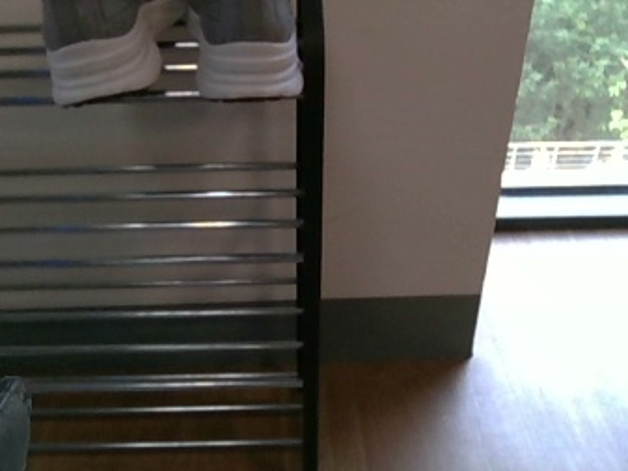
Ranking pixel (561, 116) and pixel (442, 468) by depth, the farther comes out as pixel (561, 116).
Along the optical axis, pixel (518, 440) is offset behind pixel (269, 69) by 0.423 metres.
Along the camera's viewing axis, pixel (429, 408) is 0.960 metres out.
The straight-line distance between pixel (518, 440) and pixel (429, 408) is 0.114 metres.
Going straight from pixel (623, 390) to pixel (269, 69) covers 0.736 metres.
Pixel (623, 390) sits 0.999 metres from the camera.
